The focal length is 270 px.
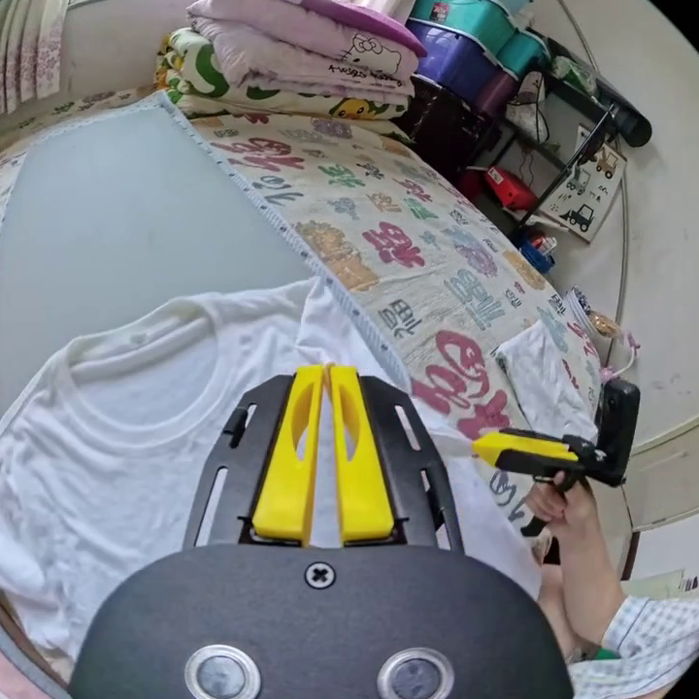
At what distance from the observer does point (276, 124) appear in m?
0.851

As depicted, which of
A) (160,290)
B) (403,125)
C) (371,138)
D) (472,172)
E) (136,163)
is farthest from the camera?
(472,172)

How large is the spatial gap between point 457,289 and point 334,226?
1.183 feet

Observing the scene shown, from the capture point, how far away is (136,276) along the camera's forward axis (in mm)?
345

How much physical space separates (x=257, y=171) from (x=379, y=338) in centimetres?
56.5

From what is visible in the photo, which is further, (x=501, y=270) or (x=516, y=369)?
(x=501, y=270)

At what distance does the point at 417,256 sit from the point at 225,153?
2.053ft

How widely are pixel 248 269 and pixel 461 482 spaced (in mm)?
513

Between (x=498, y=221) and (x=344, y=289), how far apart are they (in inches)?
75.31

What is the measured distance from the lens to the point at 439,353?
1.795 feet

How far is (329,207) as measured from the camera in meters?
0.646

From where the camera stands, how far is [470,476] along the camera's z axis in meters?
0.422

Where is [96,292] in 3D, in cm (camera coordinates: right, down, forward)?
(-38.9, -9.5, 30.3)

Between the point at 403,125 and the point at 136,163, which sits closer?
the point at 136,163

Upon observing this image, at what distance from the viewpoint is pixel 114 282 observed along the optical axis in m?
0.323

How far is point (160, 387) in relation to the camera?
290 mm

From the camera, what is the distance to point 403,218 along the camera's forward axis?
30.48 inches

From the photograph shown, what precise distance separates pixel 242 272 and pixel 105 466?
1.166 feet

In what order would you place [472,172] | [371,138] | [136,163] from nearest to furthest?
[136,163] < [371,138] < [472,172]

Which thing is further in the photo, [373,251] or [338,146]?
[338,146]

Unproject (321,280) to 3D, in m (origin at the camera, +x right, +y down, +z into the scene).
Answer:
(-0.049, -0.127, 0.490)

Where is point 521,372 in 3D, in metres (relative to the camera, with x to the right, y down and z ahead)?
(0.435, 0.053, 0.614)

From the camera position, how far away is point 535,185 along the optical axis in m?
1.792
